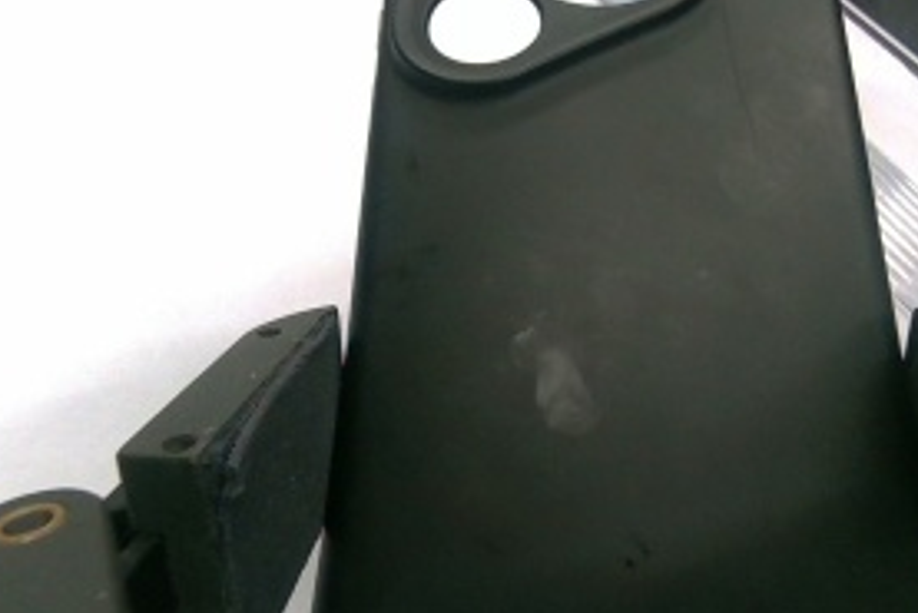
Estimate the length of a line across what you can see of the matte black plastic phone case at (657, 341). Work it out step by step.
Actual size ~ 7.2 cm
Opposite edges: (352, 341), (896, 341)
Size in the image = 896 - 352 = 544 px
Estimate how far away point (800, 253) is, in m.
0.10
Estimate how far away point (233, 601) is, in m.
0.07
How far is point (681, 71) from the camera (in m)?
0.11
